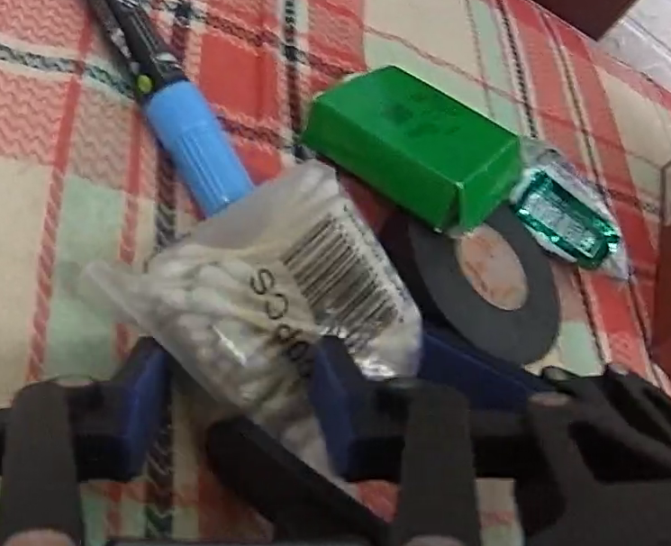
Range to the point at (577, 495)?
2.8 inches
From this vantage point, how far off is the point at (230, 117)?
8.4 inches
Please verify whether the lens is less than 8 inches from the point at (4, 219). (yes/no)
yes
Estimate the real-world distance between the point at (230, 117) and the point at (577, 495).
6.8 inches
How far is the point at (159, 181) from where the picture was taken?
7.3 inches
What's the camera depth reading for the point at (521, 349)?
8.7 inches
